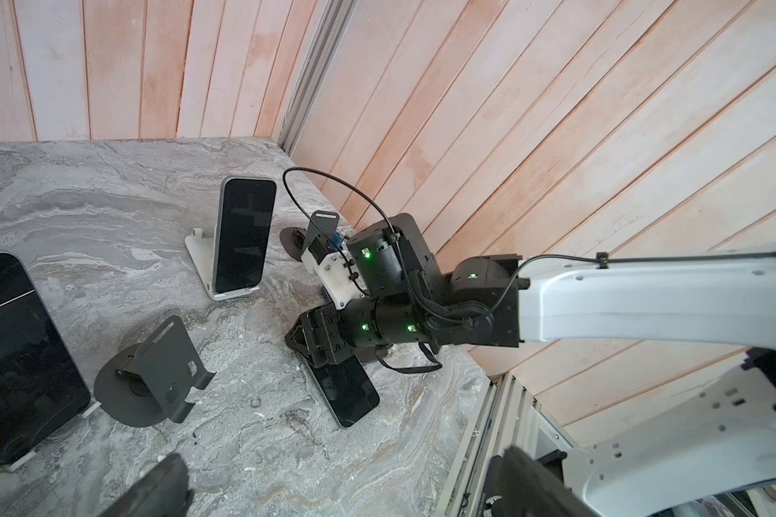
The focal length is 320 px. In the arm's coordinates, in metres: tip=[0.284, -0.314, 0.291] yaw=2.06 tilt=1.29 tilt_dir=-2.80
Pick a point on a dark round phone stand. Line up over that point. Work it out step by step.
Dark round phone stand: pixel (129, 391)
Spot straight below the gripper: below the image
Error right in the image ≈ -0.099 m
Error up in the image ≈ 0.131 m
Image right, in the arm's axes = (cos(yaw), sin(yaw)) = (cos(2.06), sin(2.06)) = (-0.470, 0.883)
Image up, in the arm's axes = (-sin(yaw), cos(yaw)) = (-0.883, -0.470)
Move = error right × image right + error up × image up = -0.099 × (-0.470, 0.883) + 0.131 × (-0.883, -0.470) = (-0.069, -0.149) m
New position = tip + move = (0.284, -0.314) + (-0.069, -0.149) = (0.215, -0.463) m
Distance to move = √((-0.069)² + (-0.149)²) = 0.164 m
Lined up already (within 0.02 m)? 0.164 ≥ 0.02, so no
